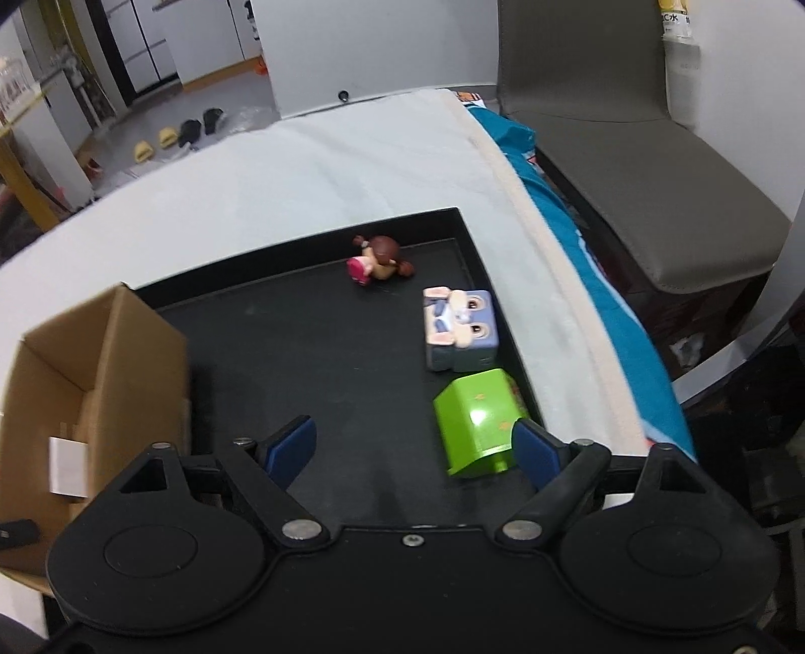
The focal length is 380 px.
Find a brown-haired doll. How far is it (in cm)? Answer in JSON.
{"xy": [378, 259], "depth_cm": 27.5}
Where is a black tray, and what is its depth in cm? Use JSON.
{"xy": [283, 334], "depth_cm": 27.8}
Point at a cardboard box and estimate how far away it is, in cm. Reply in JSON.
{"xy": [104, 369], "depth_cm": 15.3}
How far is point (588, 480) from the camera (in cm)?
7.1
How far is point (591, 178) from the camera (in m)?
0.400
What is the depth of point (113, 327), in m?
0.170
